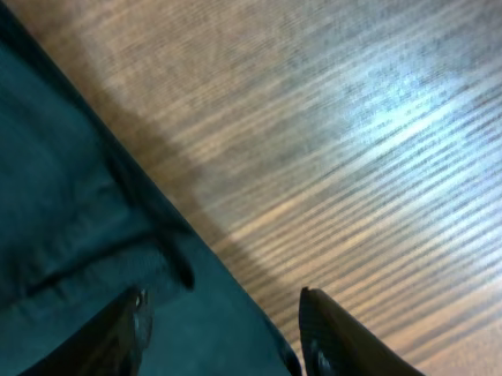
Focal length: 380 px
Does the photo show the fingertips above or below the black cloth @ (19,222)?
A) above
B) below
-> B)
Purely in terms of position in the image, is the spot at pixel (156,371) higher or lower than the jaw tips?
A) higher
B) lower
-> B)
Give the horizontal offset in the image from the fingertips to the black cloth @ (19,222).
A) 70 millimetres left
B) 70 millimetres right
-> A)
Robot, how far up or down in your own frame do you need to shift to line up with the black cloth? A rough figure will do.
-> 2 millimetres up
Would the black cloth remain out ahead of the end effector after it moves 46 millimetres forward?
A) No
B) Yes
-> A)
